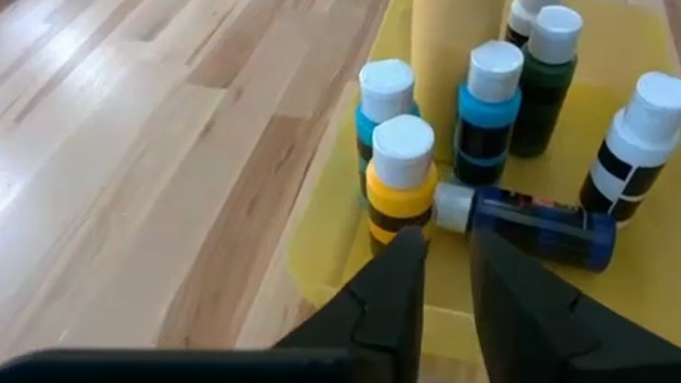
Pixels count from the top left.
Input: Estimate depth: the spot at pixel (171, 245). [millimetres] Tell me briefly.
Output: 308 mm from the camera.
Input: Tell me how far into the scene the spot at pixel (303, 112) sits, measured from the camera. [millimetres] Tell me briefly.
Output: 371 mm.
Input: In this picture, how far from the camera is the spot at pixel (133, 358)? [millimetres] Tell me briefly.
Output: 38 mm.
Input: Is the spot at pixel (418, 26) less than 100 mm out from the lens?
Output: No
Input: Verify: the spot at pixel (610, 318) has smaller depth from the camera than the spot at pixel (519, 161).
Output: Yes
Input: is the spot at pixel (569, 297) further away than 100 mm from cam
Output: No
